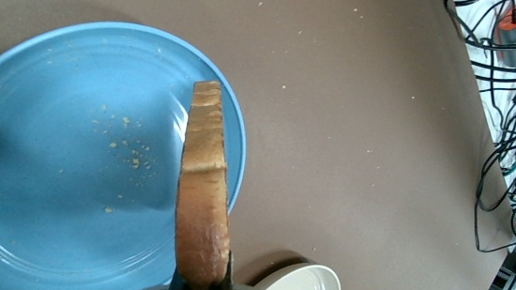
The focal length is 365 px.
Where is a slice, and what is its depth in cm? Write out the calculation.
Pixel: (205, 186)
Endpoints: (178, 187), (227, 187)
Size in pixels = 227 - 178 = 49 px
Physical size ≈ 1.7 cm
Depth = focal length * physical size / size in pixels = 365 * 1.7 / 49 = 12.7 cm
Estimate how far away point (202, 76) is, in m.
0.25
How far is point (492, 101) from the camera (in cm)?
62.0
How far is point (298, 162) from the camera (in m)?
0.37
